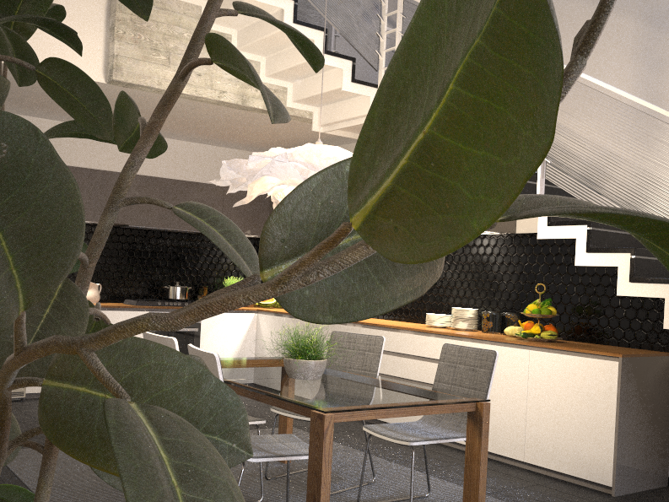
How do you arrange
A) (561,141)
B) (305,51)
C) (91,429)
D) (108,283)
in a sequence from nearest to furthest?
(91,429) → (305,51) → (561,141) → (108,283)

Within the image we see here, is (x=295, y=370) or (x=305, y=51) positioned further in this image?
(x=295, y=370)

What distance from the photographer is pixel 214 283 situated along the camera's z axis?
28.2 feet

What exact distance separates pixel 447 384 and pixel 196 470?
3985 mm

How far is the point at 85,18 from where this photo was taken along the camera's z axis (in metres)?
5.84

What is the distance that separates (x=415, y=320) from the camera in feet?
23.2

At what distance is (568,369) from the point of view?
5004 mm

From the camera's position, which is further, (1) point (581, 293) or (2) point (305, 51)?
(1) point (581, 293)

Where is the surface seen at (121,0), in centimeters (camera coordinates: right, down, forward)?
(-34, -40, 120)

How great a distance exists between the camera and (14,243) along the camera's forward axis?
0.43 metres

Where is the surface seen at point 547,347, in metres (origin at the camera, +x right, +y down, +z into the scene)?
(1.45, 0.66, 5.15)

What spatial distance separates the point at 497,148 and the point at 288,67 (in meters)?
6.16

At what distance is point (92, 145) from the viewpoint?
305 inches

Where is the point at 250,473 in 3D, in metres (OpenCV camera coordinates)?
(-0.53, 1.40, 4.64)

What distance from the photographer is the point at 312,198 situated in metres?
0.48

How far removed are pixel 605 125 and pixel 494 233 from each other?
1803 millimetres

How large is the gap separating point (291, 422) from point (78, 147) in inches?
166

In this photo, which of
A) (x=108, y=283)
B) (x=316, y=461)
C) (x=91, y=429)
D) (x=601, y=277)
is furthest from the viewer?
(x=108, y=283)

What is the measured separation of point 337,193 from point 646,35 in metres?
5.59

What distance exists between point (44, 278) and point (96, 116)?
23.5 inches

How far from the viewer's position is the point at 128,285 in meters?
7.97

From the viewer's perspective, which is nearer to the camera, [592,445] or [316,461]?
[316,461]

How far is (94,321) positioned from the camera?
3.91 ft
